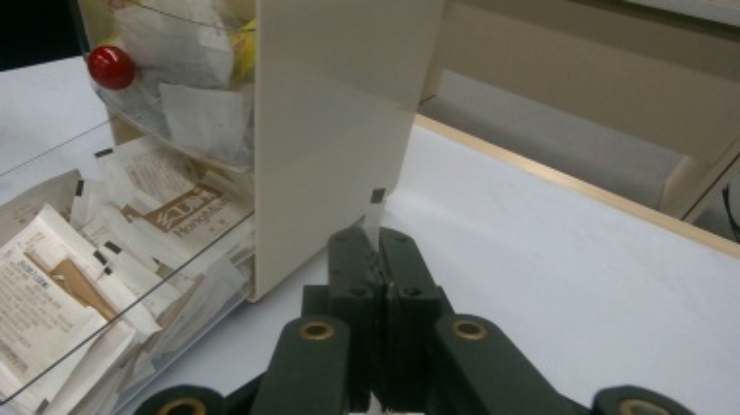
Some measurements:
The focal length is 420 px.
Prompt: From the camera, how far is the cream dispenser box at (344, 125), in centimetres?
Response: The camera is 21.8 centimetres from the cream dispenser box at (344, 125).

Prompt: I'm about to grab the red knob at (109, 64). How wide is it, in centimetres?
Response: Around 1.8 centimetres across.

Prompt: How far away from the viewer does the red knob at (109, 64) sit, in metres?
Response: 0.166 metres, roughly.

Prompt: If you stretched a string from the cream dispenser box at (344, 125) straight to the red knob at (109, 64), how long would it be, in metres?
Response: The distance is about 0.109 metres.

